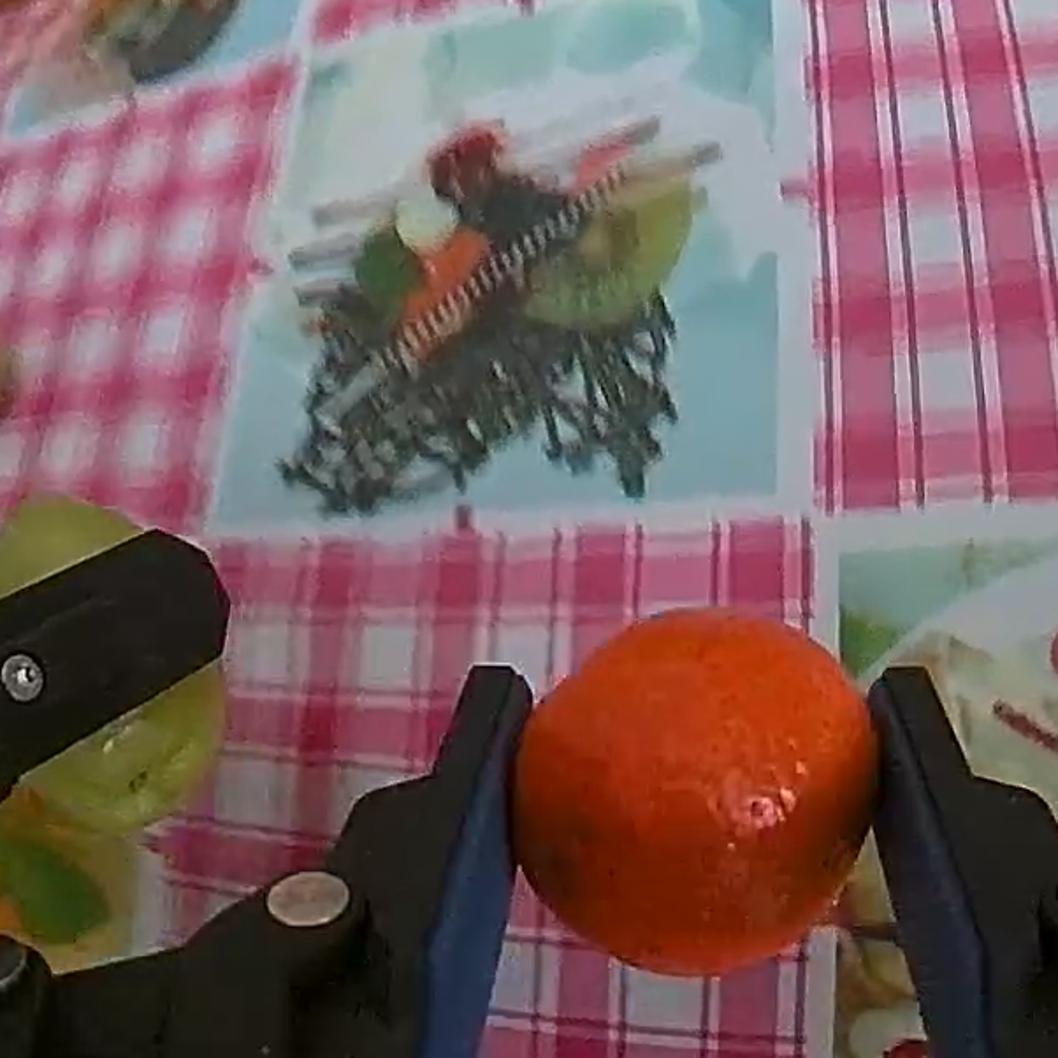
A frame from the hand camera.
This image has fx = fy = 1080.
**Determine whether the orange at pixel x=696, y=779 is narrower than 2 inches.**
yes

